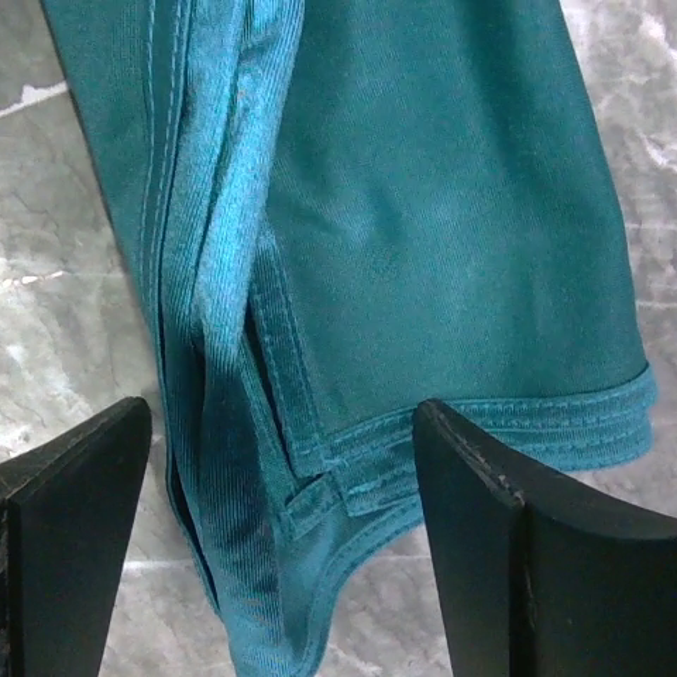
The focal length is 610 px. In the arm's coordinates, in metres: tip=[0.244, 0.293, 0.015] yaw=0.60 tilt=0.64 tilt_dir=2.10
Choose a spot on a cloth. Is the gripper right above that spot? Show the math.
Cloth: pixel (357, 182)
Spot straight below the gripper: (280, 410)
Offset right in the picture ≈ 0.018 m
Offset up in the picture ≈ 0.054 m
Picture right, in the arm's axes = (cos(yaw), sin(yaw)) = (cos(0.60), sin(0.60)) = (0.825, 0.565)
Picture up, in the arm's axes = (-sin(yaw), cos(yaw)) = (-0.565, 0.825)
Move = offset right · picture right + offset up · picture up = 0.018 · (0.825, 0.565) + 0.054 · (-0.565, 0.825) = (-0.016, 0.055) m
Goal = tip + move = (0.244, 0.293) + (-0.016, 0.055) = (0.228, 0.348) m
Length of the move = √((-0.016)² + 0.055²) = 0.057 m
Lined up (within 0.02 m)? 0.057 ≥ 0.02, so no
